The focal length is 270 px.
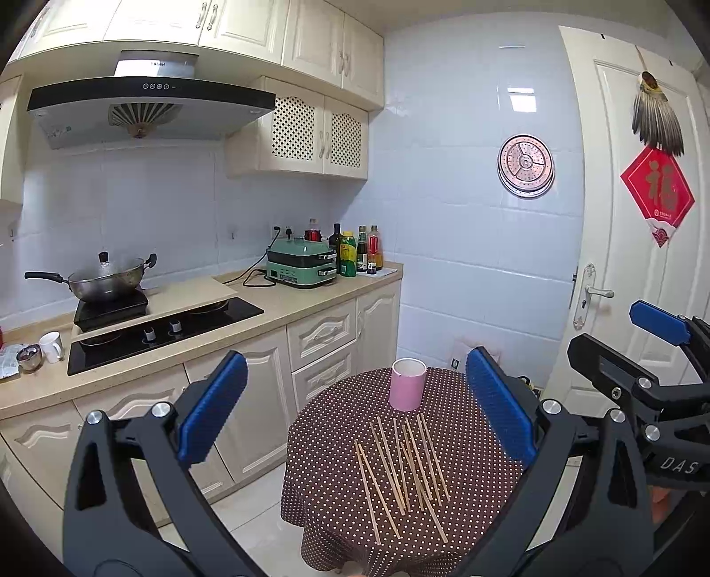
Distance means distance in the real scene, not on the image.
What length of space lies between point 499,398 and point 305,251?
1175 mm

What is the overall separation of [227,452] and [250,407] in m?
0.228

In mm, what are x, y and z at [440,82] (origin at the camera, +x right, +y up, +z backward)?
(454, 1045, -1164)

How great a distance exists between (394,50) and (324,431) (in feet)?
6.247

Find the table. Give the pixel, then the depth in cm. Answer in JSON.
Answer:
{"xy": [466, 488], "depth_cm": 35.9}

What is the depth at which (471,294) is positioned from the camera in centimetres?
133.1

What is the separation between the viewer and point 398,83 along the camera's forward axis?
4.309 ft

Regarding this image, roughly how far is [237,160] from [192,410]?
4.165ft

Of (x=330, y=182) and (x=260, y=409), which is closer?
(x=260, y=409)

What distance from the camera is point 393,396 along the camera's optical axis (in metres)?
0.610

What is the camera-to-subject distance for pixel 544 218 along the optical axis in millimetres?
1026

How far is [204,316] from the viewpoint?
880 millimetres

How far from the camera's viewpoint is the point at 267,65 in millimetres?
821

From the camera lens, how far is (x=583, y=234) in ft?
2.365

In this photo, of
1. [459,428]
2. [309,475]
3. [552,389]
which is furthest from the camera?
[552,389]

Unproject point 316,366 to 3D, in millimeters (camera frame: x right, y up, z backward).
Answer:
(-176, -391, -1133)

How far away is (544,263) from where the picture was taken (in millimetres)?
1063

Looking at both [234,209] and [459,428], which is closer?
[459,428]
